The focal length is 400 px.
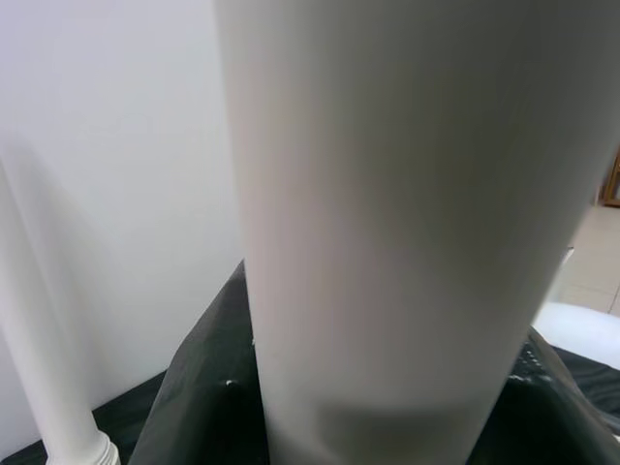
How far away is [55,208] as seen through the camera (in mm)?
400

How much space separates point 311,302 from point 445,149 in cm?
2.9

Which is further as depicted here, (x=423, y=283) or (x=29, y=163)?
(x=29, y=163)

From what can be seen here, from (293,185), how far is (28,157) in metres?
0.421

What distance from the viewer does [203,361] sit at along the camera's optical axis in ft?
0.198

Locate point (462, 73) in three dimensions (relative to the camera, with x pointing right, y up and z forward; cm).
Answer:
(1.7, 1.9, 4.4)

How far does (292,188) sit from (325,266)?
0.039 ft

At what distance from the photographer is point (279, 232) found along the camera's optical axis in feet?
0.190

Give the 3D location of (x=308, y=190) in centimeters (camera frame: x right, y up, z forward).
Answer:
(-0.1, 0.6, 5.3)

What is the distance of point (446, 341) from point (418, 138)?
0.031m

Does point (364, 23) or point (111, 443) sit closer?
point (364, 23)

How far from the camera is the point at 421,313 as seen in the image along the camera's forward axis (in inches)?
2.23

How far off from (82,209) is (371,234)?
17.76 inches

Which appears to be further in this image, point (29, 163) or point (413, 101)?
point (29, 163)

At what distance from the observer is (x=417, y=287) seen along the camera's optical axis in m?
0.055

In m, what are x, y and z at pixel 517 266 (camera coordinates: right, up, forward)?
(0.029, -0.004, 0.055)

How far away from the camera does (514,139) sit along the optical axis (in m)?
0.047

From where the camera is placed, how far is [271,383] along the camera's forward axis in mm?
60

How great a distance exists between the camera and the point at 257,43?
0.162 feet

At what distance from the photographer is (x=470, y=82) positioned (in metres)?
0.045
